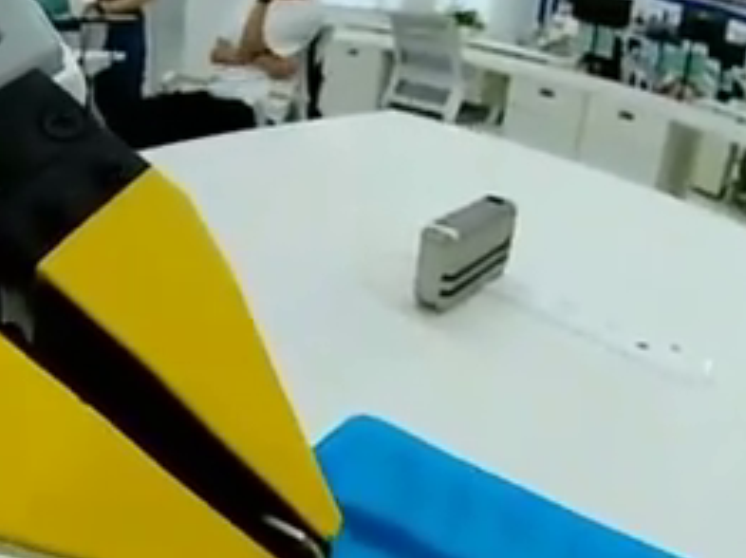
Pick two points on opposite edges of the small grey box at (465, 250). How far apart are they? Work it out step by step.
True size ≈ 7.3 cm
Endpoints: (465, 206), (465, 297)
Size in the image = 297 − 206 = 91 px
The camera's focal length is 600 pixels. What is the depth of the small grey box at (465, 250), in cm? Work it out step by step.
Depth = focal length × true size ÷ size in the image = 600 × 7.3 ÷ 91 = 48.1 cm
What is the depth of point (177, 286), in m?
0.06
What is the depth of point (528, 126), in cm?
253.4
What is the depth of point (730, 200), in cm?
381.3
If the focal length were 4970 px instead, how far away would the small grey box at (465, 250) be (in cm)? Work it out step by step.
Depth = focal length × true size ÷ size in the image = 4970 × 7.3 ÷ 91 = 398.7 cm
